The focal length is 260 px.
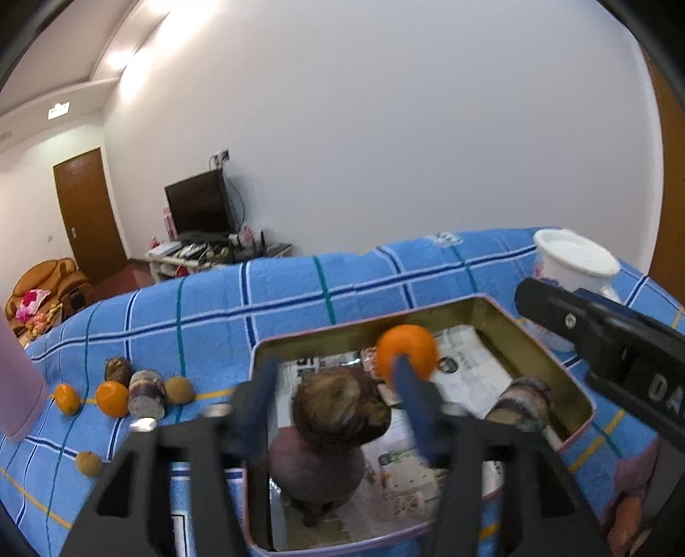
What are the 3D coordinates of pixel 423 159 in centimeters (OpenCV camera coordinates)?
(38.3, -58.1, 98.5)

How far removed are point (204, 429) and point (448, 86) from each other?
123.4 centimetres

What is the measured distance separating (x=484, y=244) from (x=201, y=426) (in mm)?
325

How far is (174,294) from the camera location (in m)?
0.252

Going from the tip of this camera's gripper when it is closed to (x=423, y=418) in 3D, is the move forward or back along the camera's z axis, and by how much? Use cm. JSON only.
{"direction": "back", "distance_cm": 5.7}

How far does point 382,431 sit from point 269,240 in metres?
1.642

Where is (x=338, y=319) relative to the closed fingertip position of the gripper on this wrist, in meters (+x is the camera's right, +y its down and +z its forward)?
(0.003, -0.010, 0.112)

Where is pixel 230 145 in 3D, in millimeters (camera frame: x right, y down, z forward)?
(-671, -954, 1400)

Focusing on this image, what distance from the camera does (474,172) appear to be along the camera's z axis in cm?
90.5

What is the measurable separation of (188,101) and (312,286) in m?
2.124

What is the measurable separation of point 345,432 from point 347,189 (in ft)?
4.182

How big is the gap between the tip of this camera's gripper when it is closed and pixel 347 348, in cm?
8.7

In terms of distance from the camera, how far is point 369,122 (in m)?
1.004

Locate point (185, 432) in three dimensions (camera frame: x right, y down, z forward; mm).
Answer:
(-47, 44, 64)

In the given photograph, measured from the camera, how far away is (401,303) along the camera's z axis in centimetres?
24.6

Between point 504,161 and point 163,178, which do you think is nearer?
point 504,161

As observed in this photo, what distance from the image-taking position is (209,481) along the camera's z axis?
4.6 centimetres

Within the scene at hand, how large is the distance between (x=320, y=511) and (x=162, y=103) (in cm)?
272.6

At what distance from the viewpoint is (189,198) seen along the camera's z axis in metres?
1.608

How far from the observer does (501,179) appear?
0.855 metres

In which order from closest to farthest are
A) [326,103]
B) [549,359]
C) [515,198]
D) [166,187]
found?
[549,359] < [515,198] < [326,103] < [166,187]

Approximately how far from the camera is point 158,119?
62.41 inches

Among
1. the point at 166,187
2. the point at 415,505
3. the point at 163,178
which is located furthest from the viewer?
the point at 163,178

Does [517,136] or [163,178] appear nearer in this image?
[517,136]

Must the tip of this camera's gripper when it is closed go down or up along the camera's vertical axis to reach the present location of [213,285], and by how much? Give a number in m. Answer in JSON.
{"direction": "up", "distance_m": 0.042}

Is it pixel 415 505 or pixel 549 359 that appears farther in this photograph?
pixel 549 359

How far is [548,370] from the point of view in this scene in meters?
0.132
